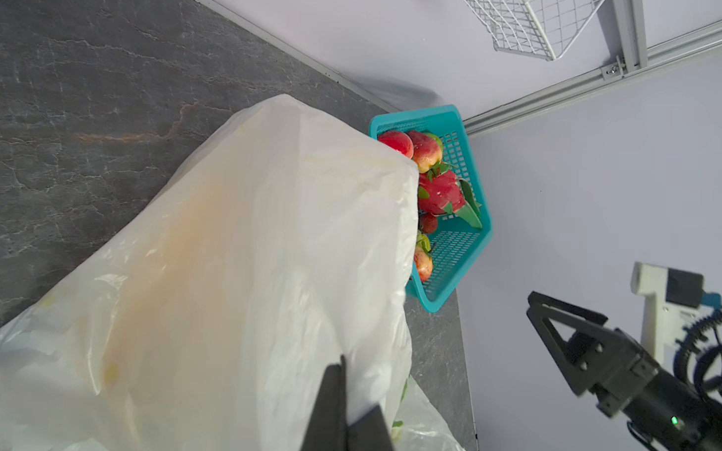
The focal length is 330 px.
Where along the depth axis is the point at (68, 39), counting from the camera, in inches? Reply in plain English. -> Roughly 10.5 inches.
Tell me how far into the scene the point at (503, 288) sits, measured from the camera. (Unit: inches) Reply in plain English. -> Approximately 31.5 inches.
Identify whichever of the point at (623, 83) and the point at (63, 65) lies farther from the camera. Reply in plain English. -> The point at (623, 83), by depth.
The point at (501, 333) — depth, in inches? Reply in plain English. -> Maybe 31.4 inches.
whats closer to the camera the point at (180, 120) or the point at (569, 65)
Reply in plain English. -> The point at (180, 120), it seems.
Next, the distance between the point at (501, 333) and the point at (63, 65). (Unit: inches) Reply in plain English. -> roughly 33.7 inches
